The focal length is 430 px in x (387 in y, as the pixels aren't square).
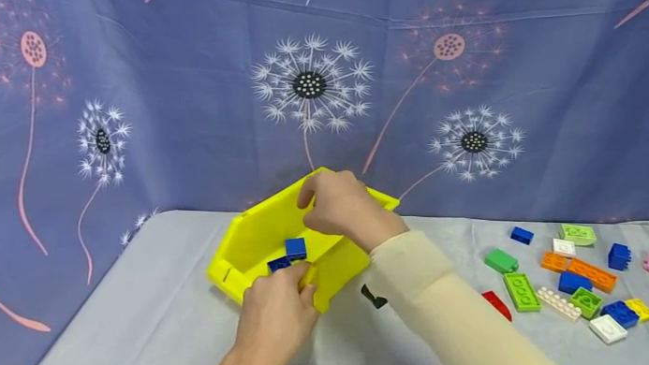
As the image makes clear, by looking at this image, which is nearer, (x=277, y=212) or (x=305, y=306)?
(x=305, y=306)

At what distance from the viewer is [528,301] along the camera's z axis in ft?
2.037

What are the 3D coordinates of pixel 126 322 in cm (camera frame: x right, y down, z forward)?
(-26.7, 20.8, 63.7)

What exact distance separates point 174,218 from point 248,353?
18.99 inches

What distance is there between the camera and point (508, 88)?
0.612 meters

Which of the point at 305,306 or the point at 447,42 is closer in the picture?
the point at 305,306

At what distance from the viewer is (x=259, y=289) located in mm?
492

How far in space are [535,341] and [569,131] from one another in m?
0.339

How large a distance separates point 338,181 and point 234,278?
0.251 m

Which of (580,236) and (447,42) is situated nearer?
(447,42)

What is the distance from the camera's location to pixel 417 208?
0.796 metres

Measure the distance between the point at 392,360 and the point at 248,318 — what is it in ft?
0.683

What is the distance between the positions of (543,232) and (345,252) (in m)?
0.386

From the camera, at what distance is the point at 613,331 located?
0.575m

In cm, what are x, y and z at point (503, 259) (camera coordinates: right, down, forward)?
(28.5, 13.5, 69.1)

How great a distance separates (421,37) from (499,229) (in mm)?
402

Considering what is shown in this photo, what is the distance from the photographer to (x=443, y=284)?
1.304 ft

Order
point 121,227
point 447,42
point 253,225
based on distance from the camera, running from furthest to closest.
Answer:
point 121,227 → point 253,225 → point 447,42

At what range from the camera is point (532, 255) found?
69.5cm

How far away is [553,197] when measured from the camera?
2.431 ft

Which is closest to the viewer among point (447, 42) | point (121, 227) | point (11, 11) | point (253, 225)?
point (11, 11)

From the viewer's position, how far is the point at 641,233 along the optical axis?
743mm

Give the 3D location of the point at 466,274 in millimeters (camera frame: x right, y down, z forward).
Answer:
(219, 155, 676)
